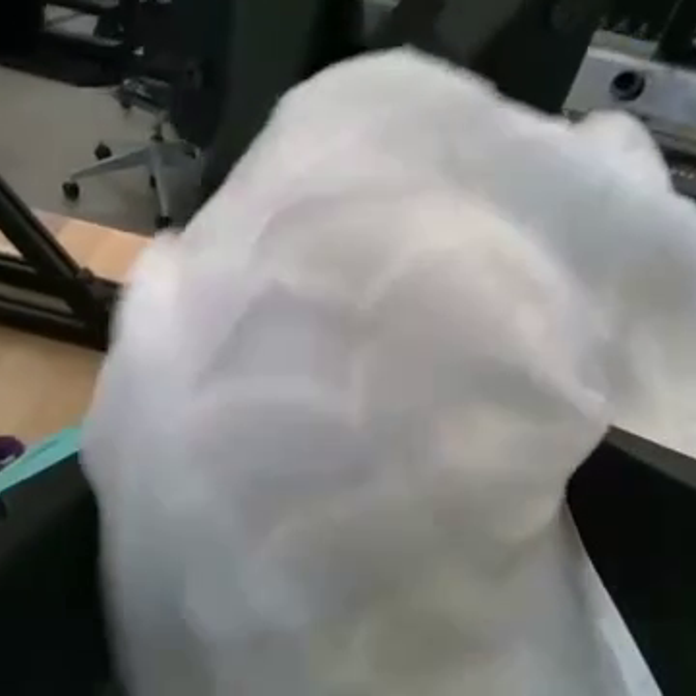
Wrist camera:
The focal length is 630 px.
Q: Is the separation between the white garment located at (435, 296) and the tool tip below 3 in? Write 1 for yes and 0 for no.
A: 1
